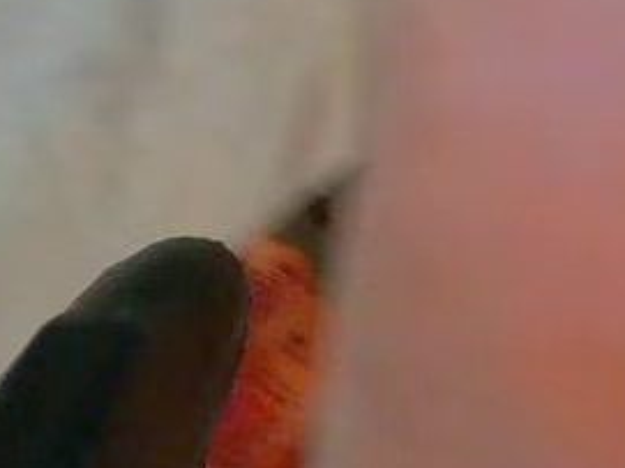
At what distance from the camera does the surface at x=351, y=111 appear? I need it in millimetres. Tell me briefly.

Close to 295 millimeters.

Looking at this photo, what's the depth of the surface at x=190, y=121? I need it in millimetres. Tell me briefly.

Looks like 287 millimeters.

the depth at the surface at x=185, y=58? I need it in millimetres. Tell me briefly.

Roughly 300 millimeters.

